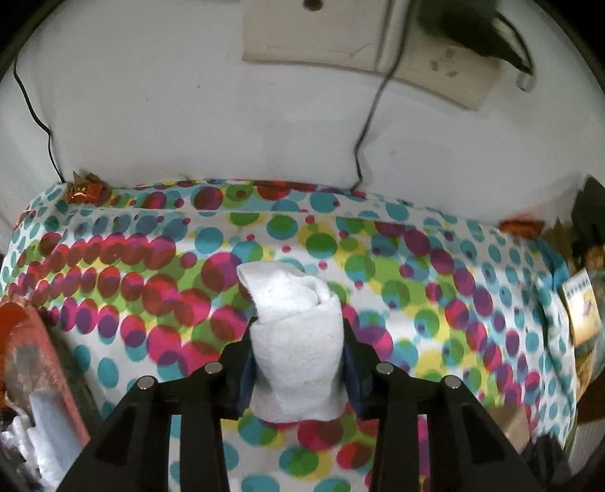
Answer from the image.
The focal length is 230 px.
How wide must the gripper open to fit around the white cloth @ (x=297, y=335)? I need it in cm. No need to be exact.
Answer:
4 centimetres
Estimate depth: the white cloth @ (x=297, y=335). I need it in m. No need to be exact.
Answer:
0.09 metres
